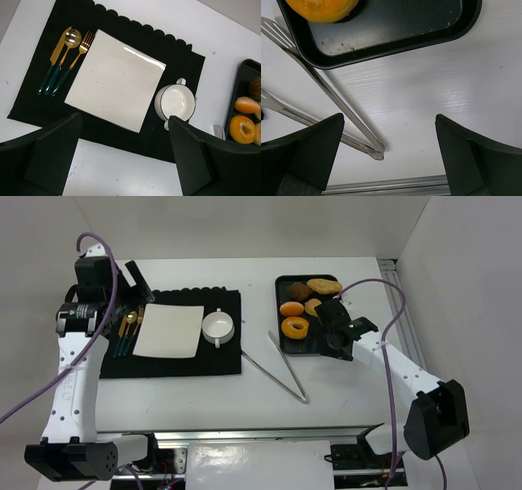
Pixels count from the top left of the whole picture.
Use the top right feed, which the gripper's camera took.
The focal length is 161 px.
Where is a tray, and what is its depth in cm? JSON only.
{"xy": [395, 40], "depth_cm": 22.2}
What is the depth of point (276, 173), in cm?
6.7
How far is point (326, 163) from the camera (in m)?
0.114
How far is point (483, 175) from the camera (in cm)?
6.8
